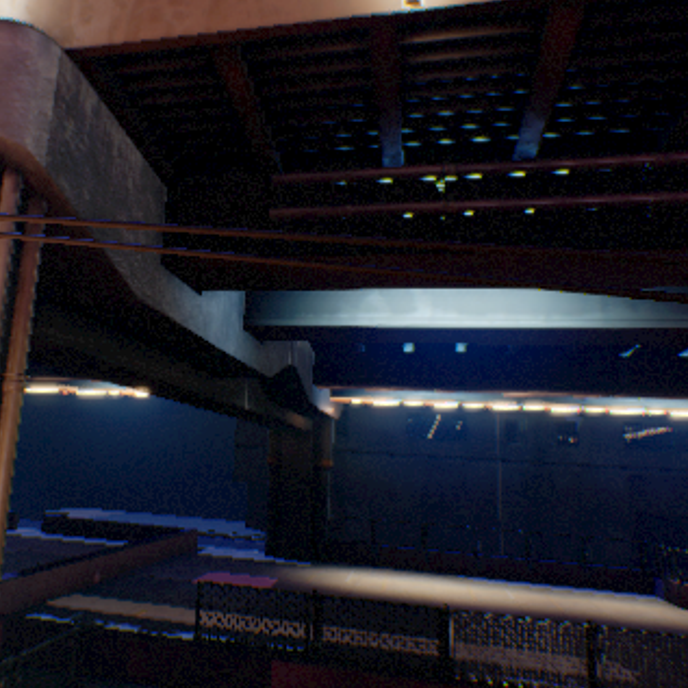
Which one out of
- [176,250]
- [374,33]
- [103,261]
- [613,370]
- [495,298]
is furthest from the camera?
[613,370]

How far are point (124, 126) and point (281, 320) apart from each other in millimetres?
7330

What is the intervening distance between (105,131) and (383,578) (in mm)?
27165

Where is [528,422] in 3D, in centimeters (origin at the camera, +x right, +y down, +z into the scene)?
(1150, 482, 4874)

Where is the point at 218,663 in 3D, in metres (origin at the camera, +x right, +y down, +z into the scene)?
(-2.62, 6.38, 14.34)

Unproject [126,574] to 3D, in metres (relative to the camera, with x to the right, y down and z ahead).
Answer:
(-8.63, 9.00, 27.06)

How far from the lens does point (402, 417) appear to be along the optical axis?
47.2 metres

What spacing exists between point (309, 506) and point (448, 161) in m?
27.8

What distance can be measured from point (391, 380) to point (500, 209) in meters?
17.0

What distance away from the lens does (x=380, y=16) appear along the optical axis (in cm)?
698

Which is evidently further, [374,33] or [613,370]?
[613,370]

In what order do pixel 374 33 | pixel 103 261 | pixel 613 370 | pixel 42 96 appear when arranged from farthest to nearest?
pixel 613 370 → pixel 103 261 → pixel 374 33 → pixel 42 96

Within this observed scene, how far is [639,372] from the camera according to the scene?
25.8 m

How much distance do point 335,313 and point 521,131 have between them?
714 cm

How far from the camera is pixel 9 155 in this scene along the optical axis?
21.8 ft

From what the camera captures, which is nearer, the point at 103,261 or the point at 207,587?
the point at 103,261

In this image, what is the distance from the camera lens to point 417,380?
26.4 metres

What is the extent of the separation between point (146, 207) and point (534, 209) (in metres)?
5.36

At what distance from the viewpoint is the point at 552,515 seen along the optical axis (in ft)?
156

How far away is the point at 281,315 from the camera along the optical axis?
15.7 metres

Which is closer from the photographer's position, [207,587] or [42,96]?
[42,96]

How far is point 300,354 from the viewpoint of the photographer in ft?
78.0

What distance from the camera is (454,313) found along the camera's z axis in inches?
606
